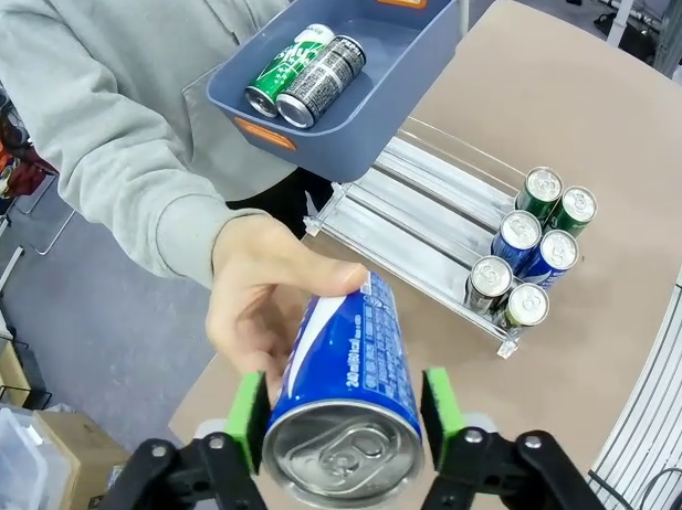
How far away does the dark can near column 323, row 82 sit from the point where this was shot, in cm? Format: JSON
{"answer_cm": 40.8}
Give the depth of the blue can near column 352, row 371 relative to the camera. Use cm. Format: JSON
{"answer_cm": 11.5}
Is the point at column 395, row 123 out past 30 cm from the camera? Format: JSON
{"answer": true}
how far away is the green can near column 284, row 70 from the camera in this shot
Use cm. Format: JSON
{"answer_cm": 41.9}
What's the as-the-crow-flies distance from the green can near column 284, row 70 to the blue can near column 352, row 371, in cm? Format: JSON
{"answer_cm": 39.7}
